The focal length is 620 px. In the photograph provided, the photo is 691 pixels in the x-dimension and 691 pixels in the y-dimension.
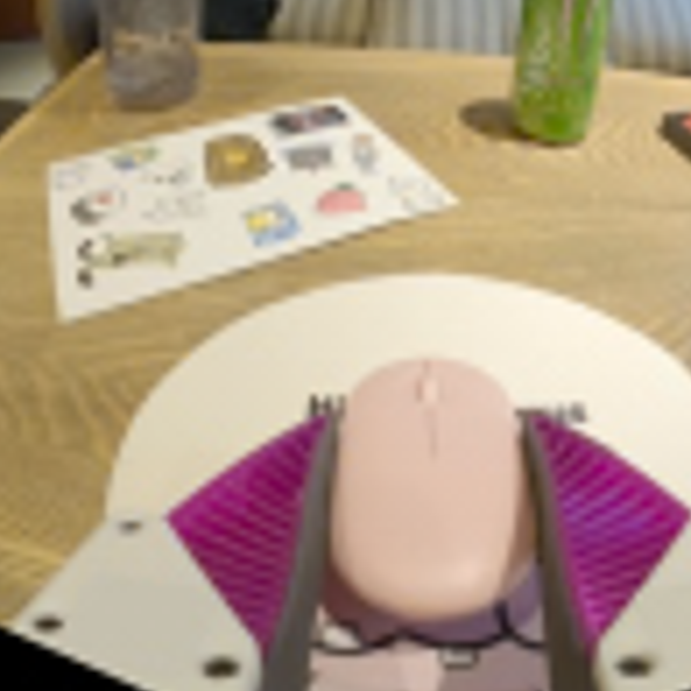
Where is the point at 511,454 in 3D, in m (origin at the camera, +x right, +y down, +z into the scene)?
(0.038, 0.027, 0.143)

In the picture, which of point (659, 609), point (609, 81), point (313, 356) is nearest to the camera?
point (659, 609)

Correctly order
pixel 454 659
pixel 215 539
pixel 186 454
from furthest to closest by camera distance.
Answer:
pixel 186 454, pixel 454 659, pixel 215 539

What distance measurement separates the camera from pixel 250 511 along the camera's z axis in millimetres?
117

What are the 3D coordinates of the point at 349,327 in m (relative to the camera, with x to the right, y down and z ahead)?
(0.001, -0.007, 0.263)

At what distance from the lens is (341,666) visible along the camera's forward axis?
0.16 meters

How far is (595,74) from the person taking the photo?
33.6cm

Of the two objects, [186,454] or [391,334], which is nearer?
[186,454]

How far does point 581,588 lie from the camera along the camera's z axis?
89 millimetres

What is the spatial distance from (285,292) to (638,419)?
162 mm

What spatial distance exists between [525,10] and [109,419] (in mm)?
323

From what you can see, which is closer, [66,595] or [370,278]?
[66,595]

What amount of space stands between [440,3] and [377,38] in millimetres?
133

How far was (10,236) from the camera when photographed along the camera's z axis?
31.2cm

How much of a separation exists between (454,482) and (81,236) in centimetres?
25.7

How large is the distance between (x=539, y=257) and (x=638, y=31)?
945 millimetres

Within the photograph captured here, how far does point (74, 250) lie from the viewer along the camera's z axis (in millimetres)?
303

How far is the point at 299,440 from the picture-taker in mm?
144

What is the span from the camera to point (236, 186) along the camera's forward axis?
13.44 inches

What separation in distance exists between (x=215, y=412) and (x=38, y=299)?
0.12 metres

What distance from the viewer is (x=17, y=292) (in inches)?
11.04

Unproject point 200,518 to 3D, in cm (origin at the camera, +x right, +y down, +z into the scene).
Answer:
(-2.8, 3.4, 11.3)

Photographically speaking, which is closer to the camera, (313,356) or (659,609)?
(659,609)
